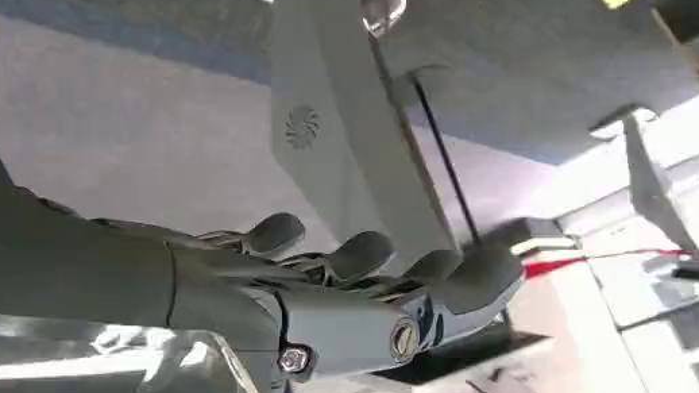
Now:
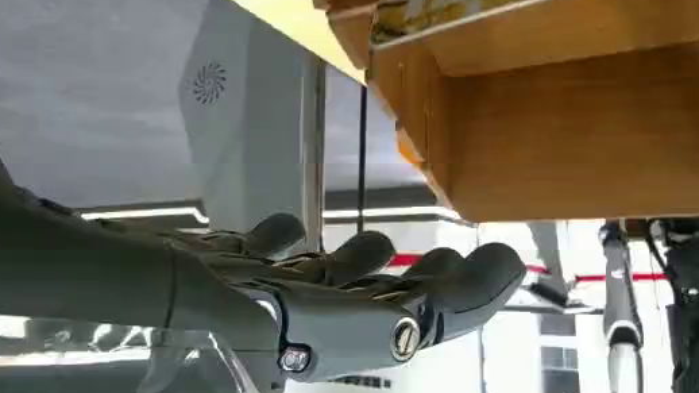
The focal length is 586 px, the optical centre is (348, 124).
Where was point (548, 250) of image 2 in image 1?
[673, 229]
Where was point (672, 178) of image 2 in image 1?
out of view
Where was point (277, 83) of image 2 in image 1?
[365, 110]
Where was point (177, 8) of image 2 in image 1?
[230, 111]
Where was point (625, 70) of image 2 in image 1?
out of view
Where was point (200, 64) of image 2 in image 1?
[285, 119]
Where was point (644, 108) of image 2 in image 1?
out of view
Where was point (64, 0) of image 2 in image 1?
[123, 142]
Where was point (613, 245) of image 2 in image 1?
out of view
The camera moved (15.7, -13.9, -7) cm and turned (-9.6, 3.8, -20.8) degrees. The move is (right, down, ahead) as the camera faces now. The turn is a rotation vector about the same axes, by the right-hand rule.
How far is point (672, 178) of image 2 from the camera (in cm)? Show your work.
Same point in image 1: out of view, so can't triangulate
Estimated depth ≈ 19.7 cm
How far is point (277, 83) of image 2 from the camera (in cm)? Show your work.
Same point in image 1: (365, 110)
Lens distortion: small
Corrected for the turn = (365, 110) rotated by (9.6, -3.8, 20.8) degrees = (349, 13)
Shift in x = 349 - 277 = 72 px
Pixels from centre = 349 - 348 = 1 px
Depth = (focal length · move right - pixels from centre · move ahead) / shift = (586 · 15.7 - 1 · (-7)) / 72 = (9200.2 - (-7)) / 72 = 9207.2 / 72 = 127.9 cm
